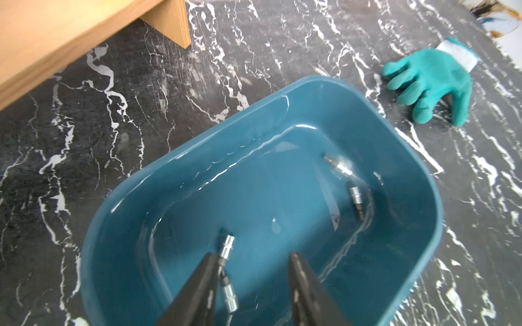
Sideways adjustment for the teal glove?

Right by 0.271m

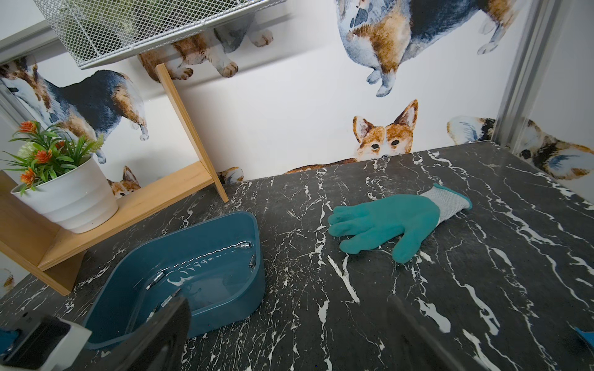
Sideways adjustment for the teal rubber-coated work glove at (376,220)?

Right by 0.144m

